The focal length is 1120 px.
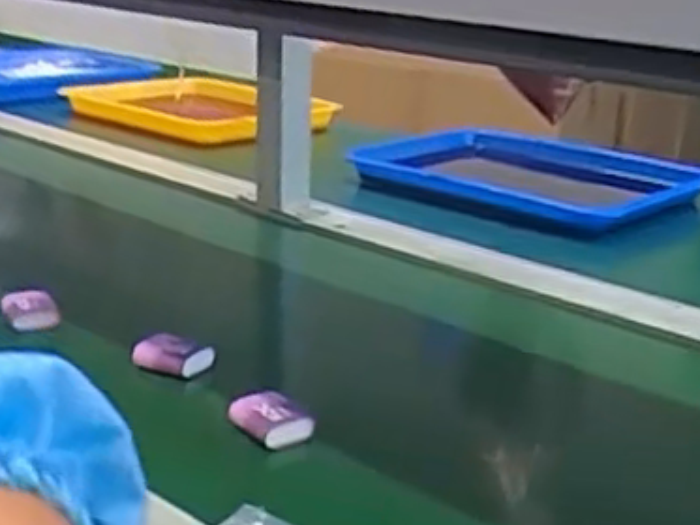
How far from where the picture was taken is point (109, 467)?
312 millimetres

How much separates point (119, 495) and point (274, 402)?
33.2 centimetres

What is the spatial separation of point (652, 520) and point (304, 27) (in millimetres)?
527

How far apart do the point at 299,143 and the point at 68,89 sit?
0.375 m

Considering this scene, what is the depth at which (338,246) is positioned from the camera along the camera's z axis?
103.7 cm

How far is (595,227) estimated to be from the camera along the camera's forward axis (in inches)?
41.07

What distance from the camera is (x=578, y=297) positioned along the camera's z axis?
2.853 feet

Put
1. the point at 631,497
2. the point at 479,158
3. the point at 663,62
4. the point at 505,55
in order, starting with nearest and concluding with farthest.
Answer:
the point at 663,62
the point at 505,55
the point at 631,497
the point at 479,158

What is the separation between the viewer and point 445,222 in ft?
3.685

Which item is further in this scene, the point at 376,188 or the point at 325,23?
the point at 376,188

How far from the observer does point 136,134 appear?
1.416 metres

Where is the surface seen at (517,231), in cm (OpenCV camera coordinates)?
(16.0, -3.0, 107.7)

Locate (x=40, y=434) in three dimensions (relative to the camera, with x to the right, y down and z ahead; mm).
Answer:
(-82, 46, 297)

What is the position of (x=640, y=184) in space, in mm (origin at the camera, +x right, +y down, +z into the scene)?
(321, -86, 1241)

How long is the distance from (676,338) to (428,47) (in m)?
0.429

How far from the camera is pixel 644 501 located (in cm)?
85.0

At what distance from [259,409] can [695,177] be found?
68.9 centimetres

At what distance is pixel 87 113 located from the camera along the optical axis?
1546mm

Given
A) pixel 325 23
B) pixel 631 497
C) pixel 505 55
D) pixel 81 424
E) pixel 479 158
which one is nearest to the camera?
pixel 81 424

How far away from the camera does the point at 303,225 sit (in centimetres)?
107.7

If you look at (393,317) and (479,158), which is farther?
(479,158)

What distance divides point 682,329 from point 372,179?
467 mm

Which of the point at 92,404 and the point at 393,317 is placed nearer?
the point at 92,404
